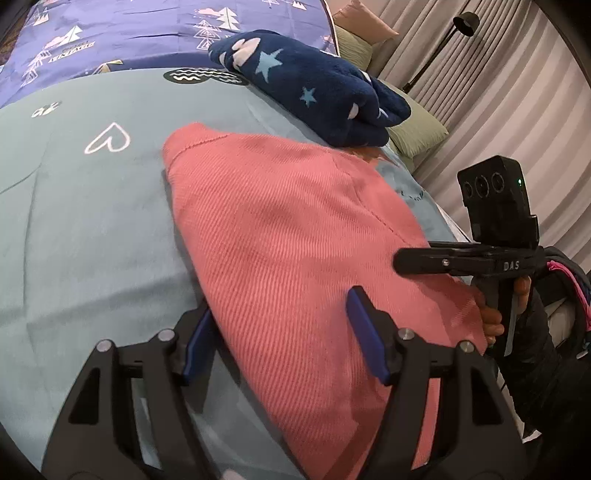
How far is the spot at pixel (x=194, y=72) from me, looking through this camera? Roughly is fine. Answer in a sentence.

The spot at pixel (x=194, y=72) appears at a camera distance of 27 cm.

Tell me how much more distant the spot at pixel (x=281, y=90) is than the spot at pixel (x=227, y=165). Roughly is fine. Answer in a sentence.

The distance from the camera to the spot at pixel (x=281, y=90) minus the distance to the spot at pixel (x=227, y=165) comes out to 14 cm.

Looking at this photo, would you say the spot at pixel (x=393, y=219) is nearer to the camera than the spot at pixel (x=275, y=235)?

No

The spot at pixel (x=393, y=219) to the spot at pixel (x=345, y=77), how far? Roughly is fine. Answer in a sentence.

Measured in 3D, the distance from the spot at pixel (x=393, y=219) to the spot at pixel (x=345, y=77) is 18 cm.

what is distance of the spot at pixel (x=301, y=250) to the camera
Roughly is fine. Answer in a sentence.

Seen from the camera, the spot at pixel (x=301, y=250) lies at a depth of 12 cm.

